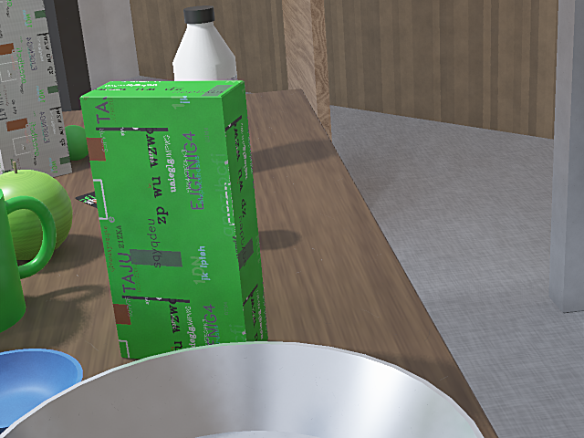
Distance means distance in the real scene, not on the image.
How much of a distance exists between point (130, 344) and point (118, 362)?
15 mm

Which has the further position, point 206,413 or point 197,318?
point 197,318

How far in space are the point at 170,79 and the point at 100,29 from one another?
388 mm

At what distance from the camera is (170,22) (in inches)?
162.79

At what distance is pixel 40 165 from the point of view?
96.4 cm

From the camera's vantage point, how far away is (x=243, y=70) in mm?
3903

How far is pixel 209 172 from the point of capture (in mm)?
529

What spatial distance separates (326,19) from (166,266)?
304.3 cm

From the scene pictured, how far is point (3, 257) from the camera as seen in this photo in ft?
2.100

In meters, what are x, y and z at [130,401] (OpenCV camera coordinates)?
(-0.087, 0.099, 0.495)

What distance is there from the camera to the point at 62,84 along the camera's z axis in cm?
280.4

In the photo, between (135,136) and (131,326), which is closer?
(135,136)

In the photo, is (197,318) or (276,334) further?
(276,334)

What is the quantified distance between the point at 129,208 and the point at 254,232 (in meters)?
0.079

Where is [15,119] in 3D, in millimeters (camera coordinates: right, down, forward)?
(-285, -102, 936)

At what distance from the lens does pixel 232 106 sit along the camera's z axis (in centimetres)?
52.6

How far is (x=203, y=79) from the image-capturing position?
892 mm

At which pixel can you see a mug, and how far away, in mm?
(7, 258), 646 mm
